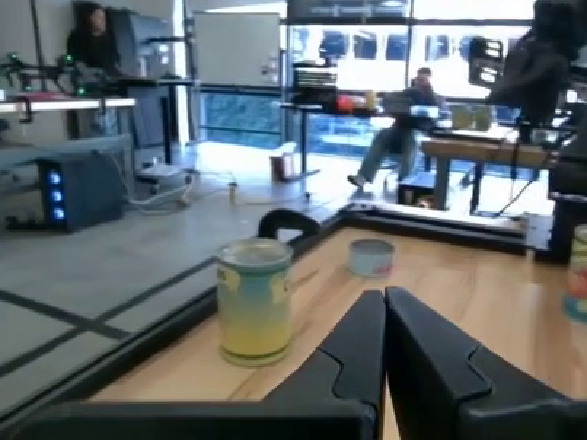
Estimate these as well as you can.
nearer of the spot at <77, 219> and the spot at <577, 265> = spot at <577, 265>
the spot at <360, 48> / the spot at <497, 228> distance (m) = 4.18
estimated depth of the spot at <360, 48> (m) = 4.58
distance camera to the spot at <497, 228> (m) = 0.78
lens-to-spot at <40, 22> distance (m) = 3.96
